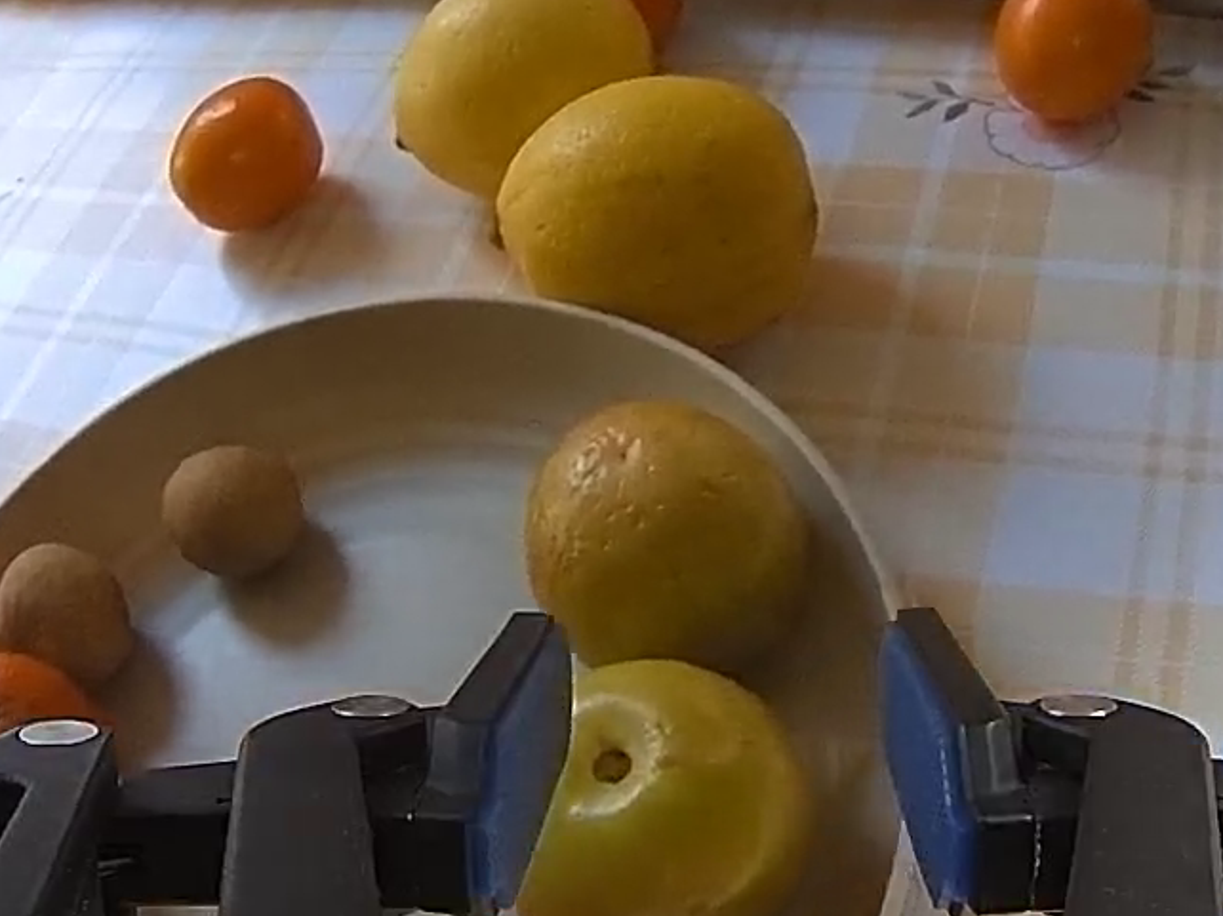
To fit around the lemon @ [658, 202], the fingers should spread 0.061 m.
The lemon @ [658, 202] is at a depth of 0.268 m.
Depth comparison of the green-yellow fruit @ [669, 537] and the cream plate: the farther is the cream plate.
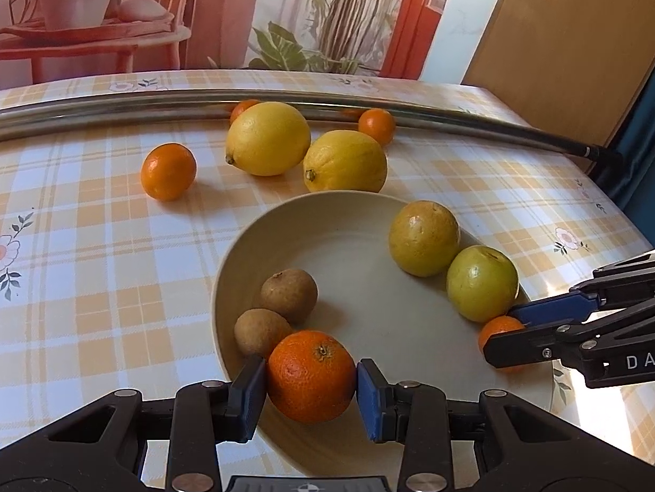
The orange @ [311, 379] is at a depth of 0.138 m.
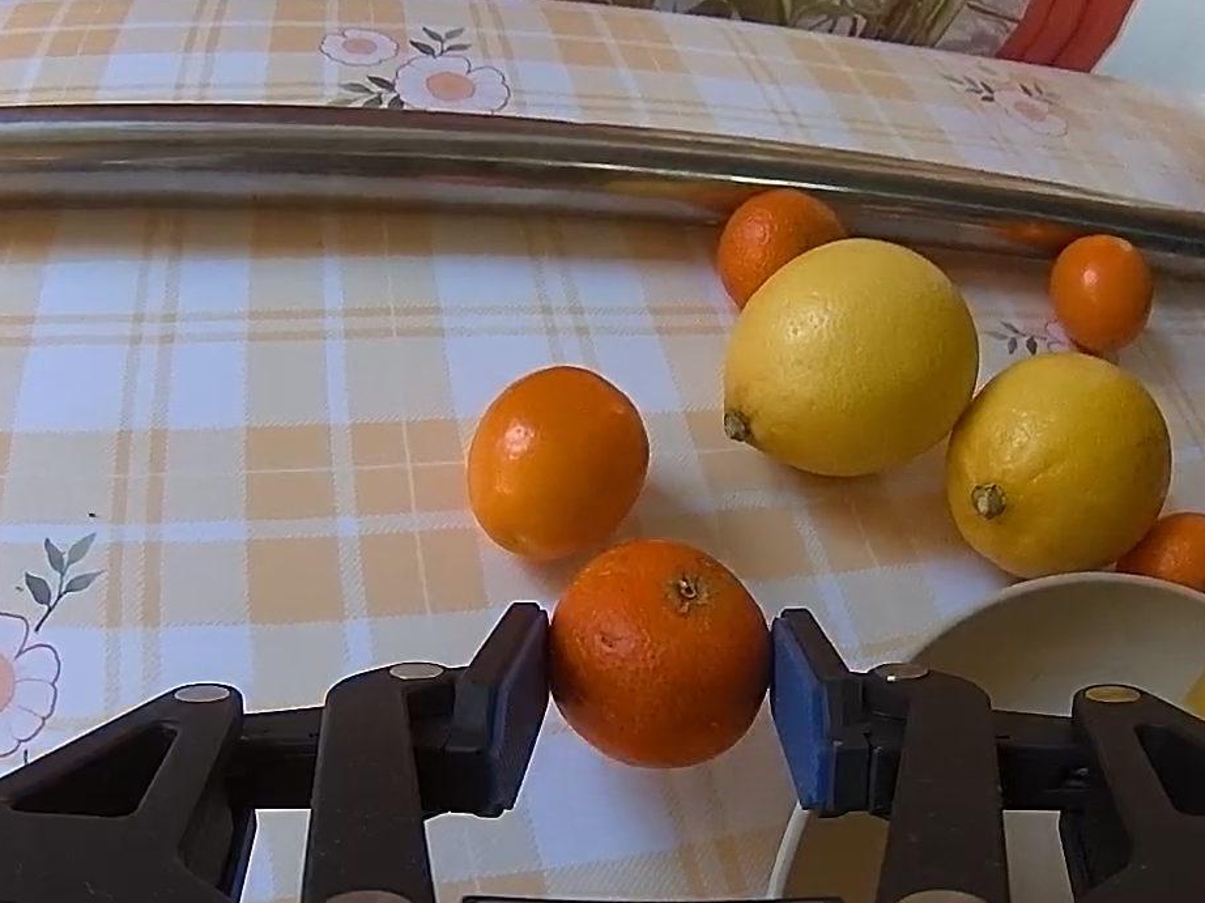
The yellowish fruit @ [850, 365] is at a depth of 0.211 m.
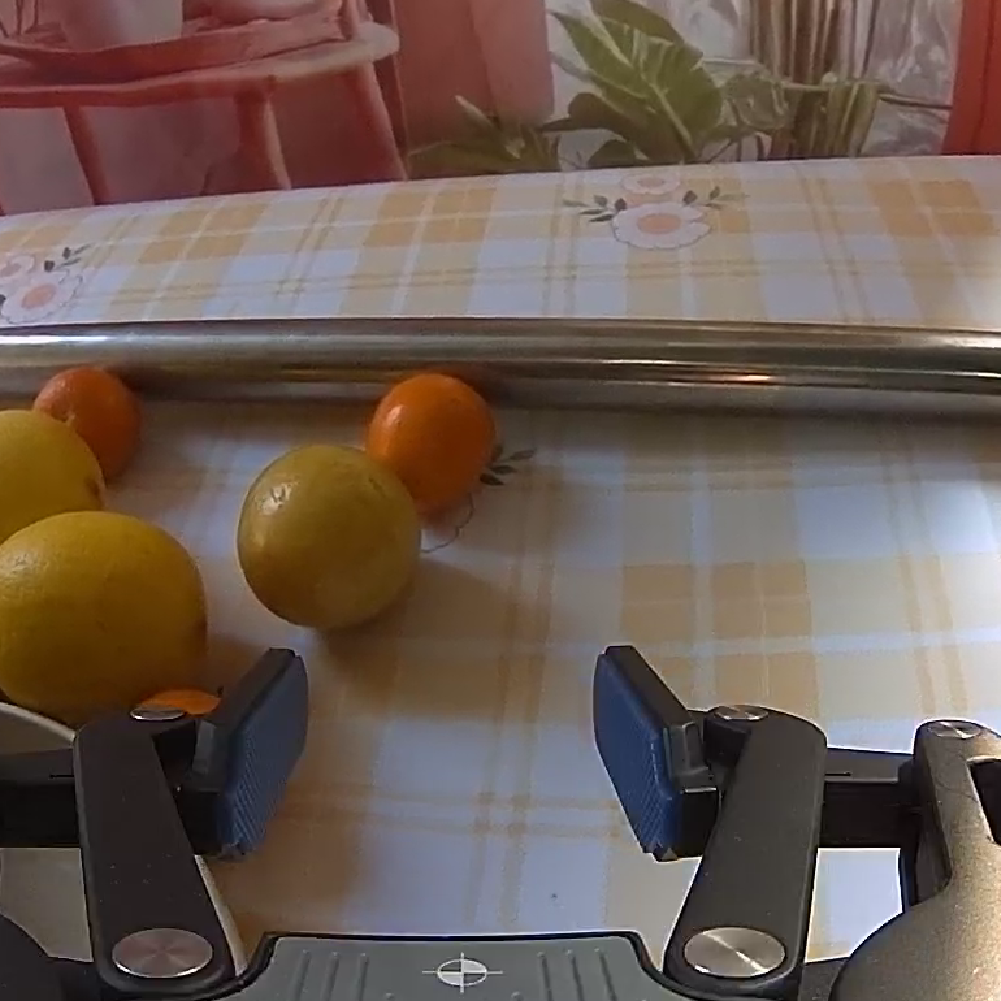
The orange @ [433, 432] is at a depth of 0.266 m.
